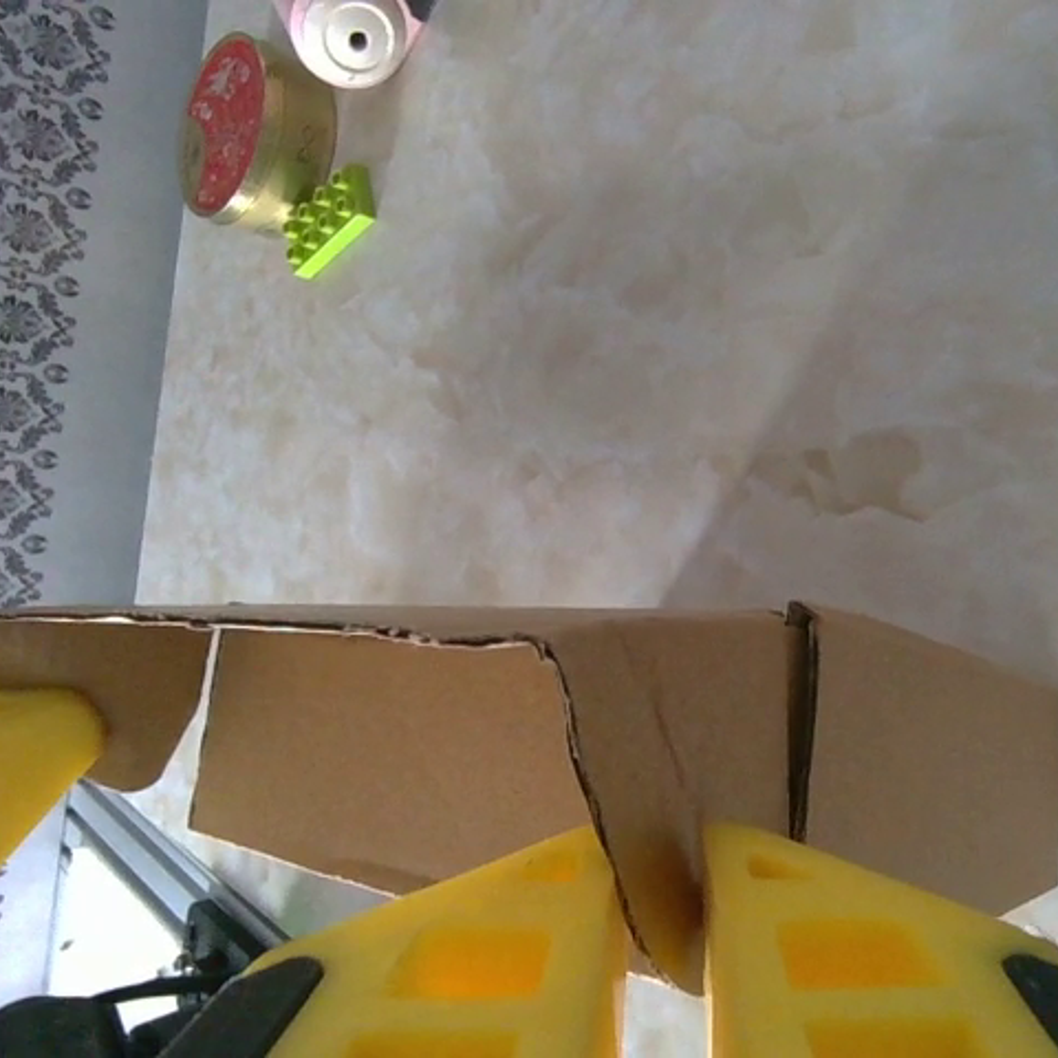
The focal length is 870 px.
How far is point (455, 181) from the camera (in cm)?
39.9
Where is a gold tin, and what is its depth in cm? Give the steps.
Pixel: (258, 120)
Opposite edges: (241, 225), (276, 50)
Apparent size = √((276 - 241)² + (225 - 50)²) = 178 px
Physical size ≈ 9.0 cm
Distance = focal length · physical size / apparent size = 870 · 9.0 / 178 = 44.0 cm
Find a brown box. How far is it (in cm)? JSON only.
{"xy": [391, 748], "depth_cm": 15.8}
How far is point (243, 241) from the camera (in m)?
0.520
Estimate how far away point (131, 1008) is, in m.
0.507
